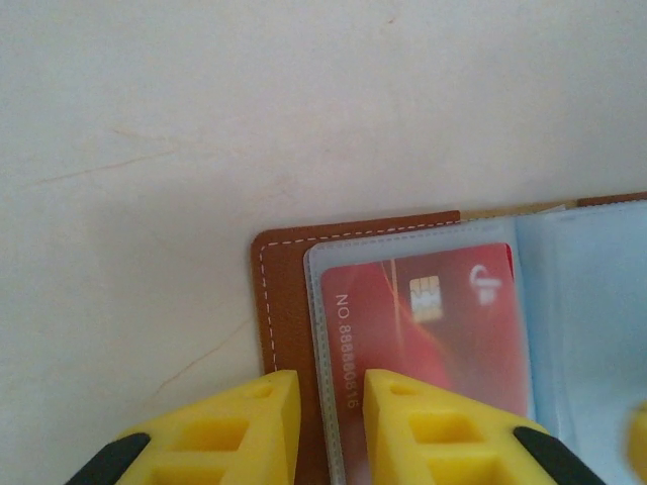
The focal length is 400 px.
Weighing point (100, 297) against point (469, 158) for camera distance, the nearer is point (100, 297).
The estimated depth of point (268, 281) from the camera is 9.0cm.
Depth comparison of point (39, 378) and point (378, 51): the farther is point (378, 51).
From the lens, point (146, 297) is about 8.3cm away.
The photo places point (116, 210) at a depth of 8.1cm.
